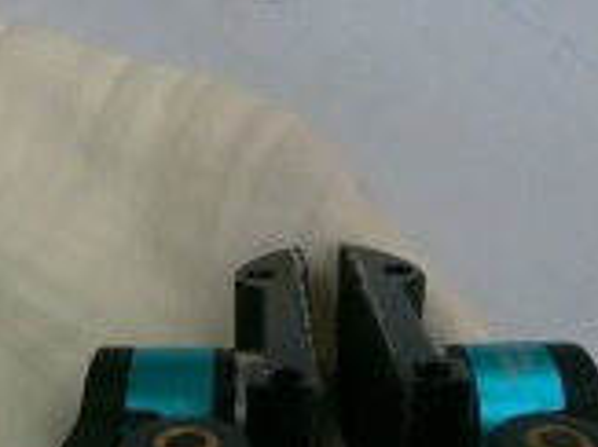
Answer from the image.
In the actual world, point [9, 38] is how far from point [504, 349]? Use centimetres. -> roughly 10.1cm
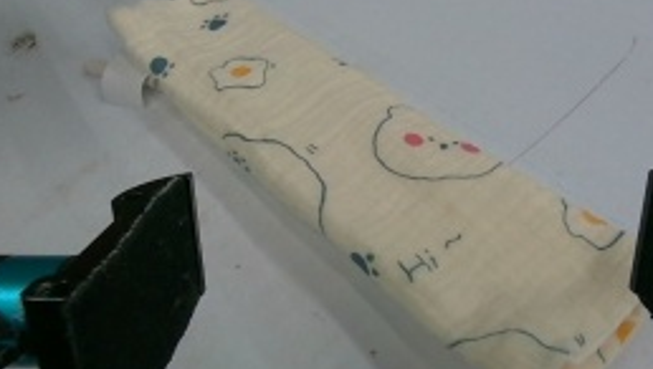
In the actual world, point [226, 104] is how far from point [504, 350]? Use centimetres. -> roughly 15.8cm
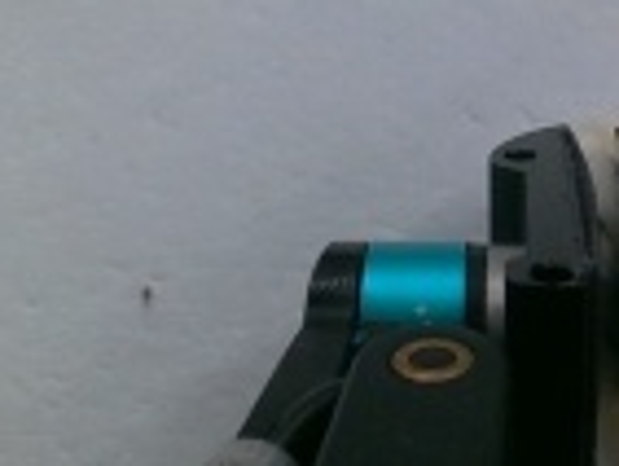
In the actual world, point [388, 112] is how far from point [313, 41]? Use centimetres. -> roughly 1.5cm
